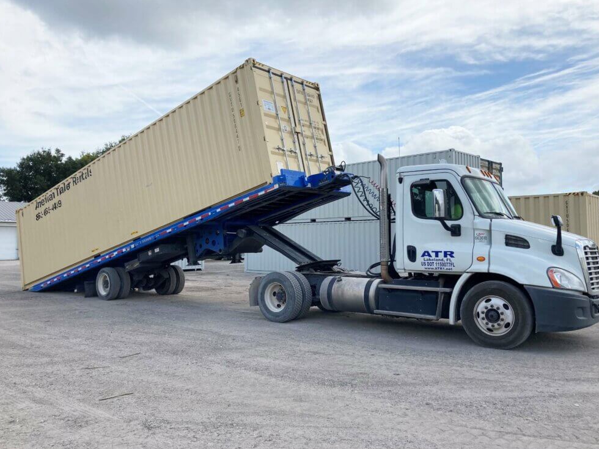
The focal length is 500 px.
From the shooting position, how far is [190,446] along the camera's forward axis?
12.2 ft

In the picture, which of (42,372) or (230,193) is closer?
(42,372)

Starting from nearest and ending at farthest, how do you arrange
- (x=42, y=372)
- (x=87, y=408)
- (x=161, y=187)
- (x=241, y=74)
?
(x=87, y=408) < (x=42, y=372) < (x=241, y=74) < (x=161, y=187)

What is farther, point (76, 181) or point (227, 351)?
point (76, 181)

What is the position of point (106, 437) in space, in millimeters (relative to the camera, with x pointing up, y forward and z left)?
(-1662, 3921, 1512)

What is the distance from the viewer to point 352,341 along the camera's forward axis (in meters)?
7.43

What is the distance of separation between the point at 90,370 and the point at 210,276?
15137 mm

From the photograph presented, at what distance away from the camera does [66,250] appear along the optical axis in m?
13.3

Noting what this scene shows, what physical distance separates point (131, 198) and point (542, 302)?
344 inches

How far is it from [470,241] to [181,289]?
30.2ft

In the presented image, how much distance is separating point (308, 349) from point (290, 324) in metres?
1.97

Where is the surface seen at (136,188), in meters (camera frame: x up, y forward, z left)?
(0.82, 11.37, 3.70)

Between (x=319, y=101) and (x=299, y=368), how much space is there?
6.16 meters

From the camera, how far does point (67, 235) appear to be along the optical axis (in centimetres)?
1320

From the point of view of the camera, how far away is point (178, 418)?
4292 millimetres

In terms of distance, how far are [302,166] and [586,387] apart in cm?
581

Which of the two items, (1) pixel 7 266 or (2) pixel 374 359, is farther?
(1) pixel 7 266

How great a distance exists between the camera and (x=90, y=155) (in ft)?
183

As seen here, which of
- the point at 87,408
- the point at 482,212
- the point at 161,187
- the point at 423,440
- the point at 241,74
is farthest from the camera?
the point at 161,187

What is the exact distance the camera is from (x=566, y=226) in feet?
37.0

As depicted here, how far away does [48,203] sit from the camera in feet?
45.6

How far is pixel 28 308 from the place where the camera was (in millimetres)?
11358

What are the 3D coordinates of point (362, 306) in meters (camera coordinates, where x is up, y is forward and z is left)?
(-1.35, 8.19, -1.03)
